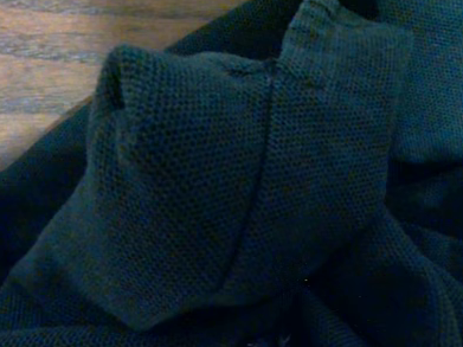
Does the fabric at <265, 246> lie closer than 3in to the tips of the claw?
Yes
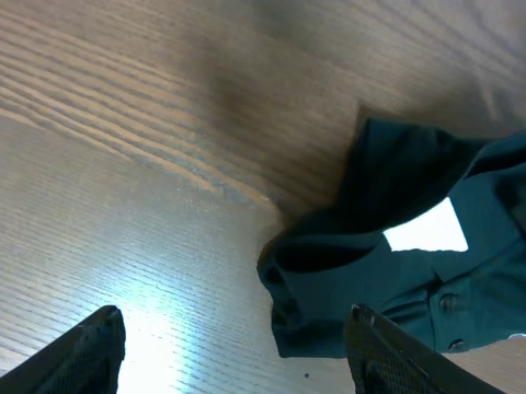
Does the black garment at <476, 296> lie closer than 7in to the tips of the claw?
No
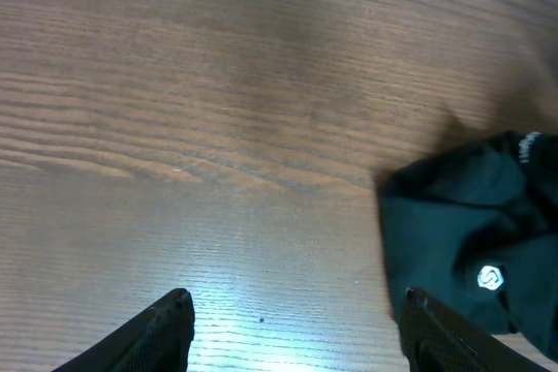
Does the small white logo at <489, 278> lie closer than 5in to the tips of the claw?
No
